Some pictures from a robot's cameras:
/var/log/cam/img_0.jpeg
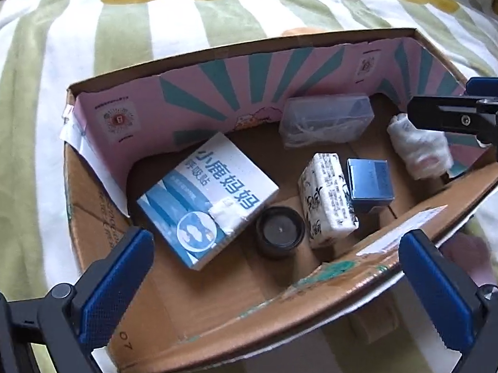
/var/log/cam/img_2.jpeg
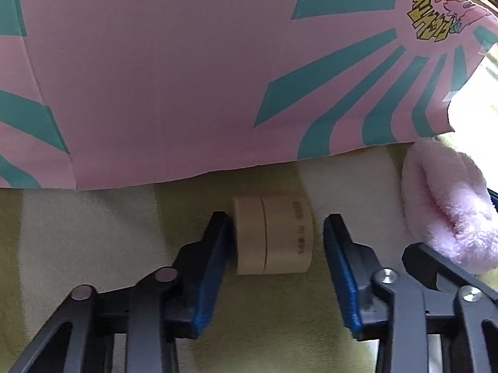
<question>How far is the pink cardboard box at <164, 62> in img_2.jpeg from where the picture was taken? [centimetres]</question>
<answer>Around 7.7 centimetres.</answer>
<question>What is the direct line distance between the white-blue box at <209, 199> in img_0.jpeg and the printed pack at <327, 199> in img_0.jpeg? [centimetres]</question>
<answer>Estimated: 8.3 centimetres.</answer>
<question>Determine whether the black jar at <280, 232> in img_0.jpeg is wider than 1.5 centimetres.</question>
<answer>yes</answer>
